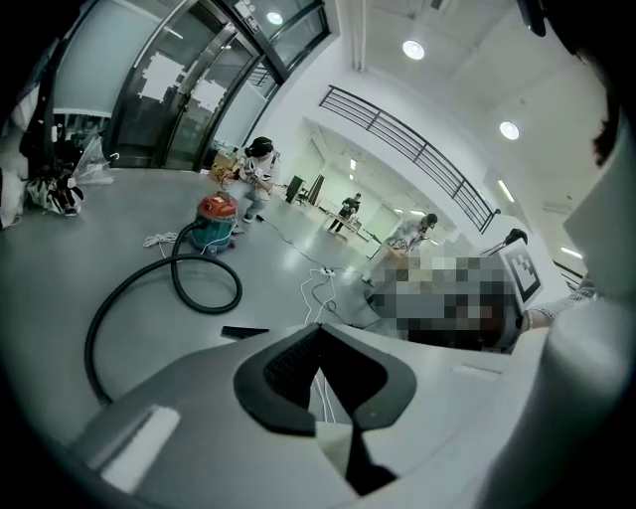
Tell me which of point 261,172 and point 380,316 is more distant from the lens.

point 380,316

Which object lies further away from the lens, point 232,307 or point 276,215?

point 276,215

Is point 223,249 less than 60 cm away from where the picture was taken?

no

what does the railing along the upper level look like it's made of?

It looks like dark painted metal.

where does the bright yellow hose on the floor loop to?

The hose on the floor is black, not yellow, and it loops round to the red and teal vacuum-like machine.

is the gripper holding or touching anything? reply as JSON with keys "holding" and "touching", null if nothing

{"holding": null, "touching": null}

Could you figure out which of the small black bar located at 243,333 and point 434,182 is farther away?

point 434,182

